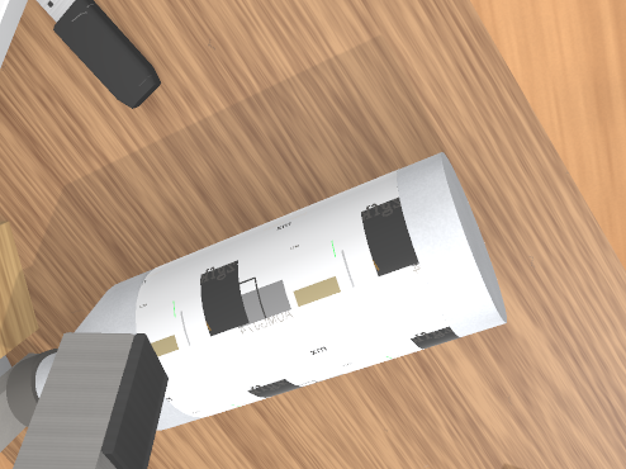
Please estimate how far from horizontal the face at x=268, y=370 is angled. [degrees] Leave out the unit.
18
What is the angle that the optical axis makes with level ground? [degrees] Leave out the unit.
66
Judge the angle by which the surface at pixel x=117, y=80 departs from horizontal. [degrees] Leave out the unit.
0
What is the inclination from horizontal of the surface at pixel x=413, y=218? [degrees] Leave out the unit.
41
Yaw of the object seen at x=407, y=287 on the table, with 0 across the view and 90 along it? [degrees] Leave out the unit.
26
